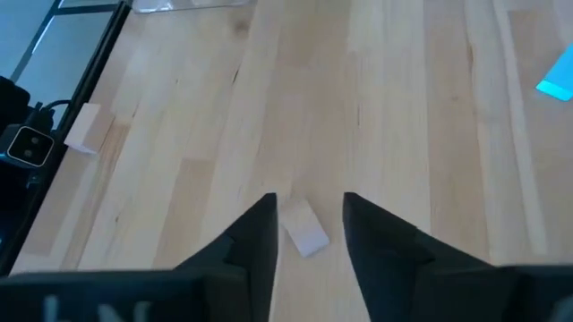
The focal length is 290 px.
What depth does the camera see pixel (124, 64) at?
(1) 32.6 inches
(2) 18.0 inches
2

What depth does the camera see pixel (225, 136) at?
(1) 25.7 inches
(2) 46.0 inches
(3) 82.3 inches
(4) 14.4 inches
4

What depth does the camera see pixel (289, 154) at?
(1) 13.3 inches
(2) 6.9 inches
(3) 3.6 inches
1

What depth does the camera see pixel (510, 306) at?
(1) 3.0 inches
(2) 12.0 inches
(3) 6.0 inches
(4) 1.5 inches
4

